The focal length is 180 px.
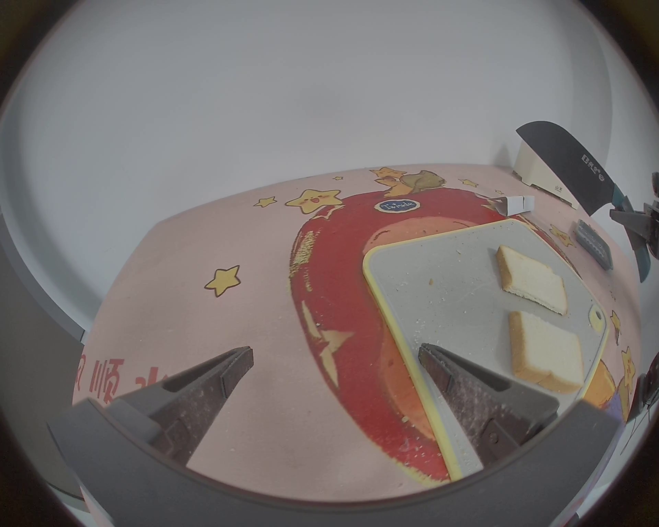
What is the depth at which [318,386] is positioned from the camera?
0.09 m

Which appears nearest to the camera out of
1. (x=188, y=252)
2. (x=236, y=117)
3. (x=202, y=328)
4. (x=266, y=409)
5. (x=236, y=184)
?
(x=266, y=409)

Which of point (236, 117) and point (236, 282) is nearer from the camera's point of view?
point (236, 282)

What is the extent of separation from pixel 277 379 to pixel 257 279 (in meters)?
0.09

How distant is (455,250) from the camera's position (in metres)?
0.15

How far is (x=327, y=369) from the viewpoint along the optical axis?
0.300ft

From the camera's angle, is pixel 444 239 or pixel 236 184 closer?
pixel 444 239

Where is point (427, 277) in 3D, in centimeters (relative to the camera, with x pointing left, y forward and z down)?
(-7.7, 13.0, 1.2)

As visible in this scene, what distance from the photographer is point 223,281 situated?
0.484ft

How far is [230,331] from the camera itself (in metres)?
0.11

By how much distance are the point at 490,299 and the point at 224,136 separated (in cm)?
41.1

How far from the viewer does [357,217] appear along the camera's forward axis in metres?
0.20

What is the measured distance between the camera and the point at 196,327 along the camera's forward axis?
0.11m

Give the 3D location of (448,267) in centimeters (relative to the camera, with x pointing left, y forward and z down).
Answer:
(-10.1, 13.4, 0.4)

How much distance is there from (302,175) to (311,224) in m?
0.18

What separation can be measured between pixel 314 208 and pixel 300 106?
0.652ft

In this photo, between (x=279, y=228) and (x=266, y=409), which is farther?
(x=279, y=228)

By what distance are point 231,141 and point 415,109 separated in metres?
0.37

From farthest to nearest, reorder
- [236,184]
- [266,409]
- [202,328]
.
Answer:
[236,184] > [202,328] > [266,409]

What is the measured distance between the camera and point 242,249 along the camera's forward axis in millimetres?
178

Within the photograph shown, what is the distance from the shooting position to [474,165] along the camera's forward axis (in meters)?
0.40

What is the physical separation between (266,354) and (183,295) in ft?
0.36

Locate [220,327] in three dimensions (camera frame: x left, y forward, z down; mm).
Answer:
(80, 114, 48)
